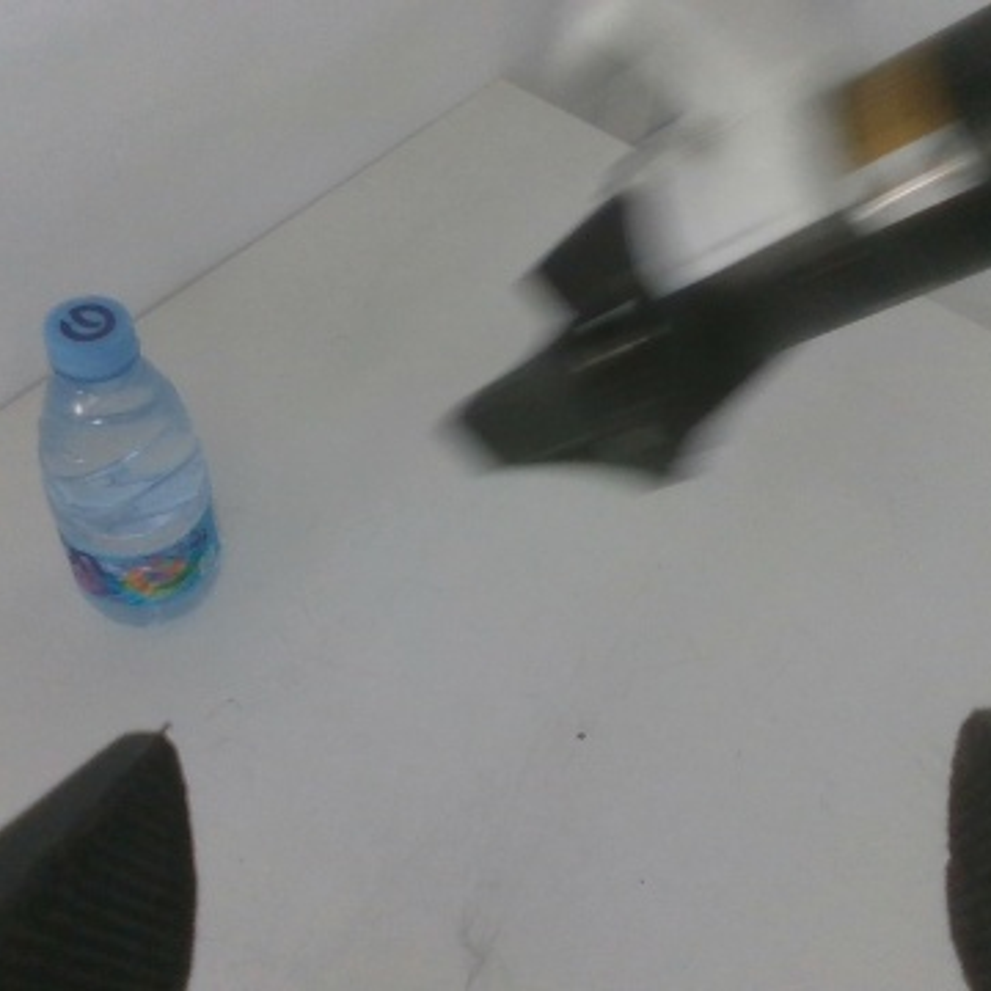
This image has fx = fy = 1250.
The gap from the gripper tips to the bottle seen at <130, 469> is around 40.4 centimetres.
